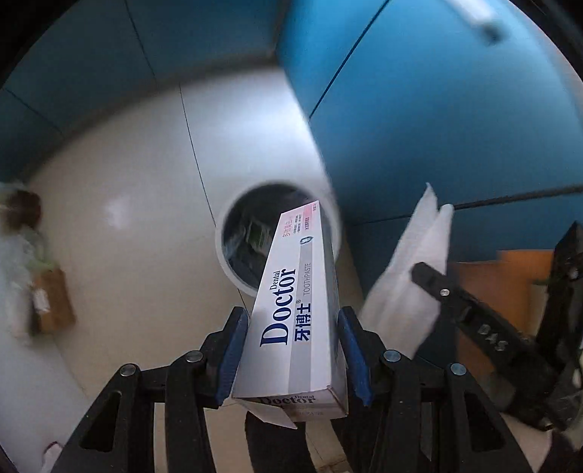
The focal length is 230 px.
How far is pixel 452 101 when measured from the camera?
20.6 cm

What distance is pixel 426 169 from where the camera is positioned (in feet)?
1.003

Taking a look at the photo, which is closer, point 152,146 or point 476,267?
point 476,267

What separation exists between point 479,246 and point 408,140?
0.652 ft

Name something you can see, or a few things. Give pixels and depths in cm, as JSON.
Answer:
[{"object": "white toothpaste box", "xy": [298, 318], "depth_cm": 10.9}, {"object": "pale floor", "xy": [138, 228], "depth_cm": 65.4}, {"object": "round white bin", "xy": [229, 258], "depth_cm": 46.3}]

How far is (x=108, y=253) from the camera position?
24.57 inches

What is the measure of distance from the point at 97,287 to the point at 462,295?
3.135 feet

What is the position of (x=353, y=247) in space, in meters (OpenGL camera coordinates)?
(0.183, -0.031, -0.666)

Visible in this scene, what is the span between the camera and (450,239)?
0.970ft

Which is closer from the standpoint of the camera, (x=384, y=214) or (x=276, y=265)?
(x=276, y=265)

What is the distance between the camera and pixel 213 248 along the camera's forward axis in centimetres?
70.1

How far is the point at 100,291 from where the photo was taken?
0.606m

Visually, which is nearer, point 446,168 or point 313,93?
point 446,168

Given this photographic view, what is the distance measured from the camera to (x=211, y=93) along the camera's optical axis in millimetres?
720

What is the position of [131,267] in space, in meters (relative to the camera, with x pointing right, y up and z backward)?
(-0.538, -0.097, -0.641)

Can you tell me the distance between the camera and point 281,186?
49.9 centimetres

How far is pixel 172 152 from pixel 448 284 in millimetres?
827

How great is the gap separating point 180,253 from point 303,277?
65.2 centimetres
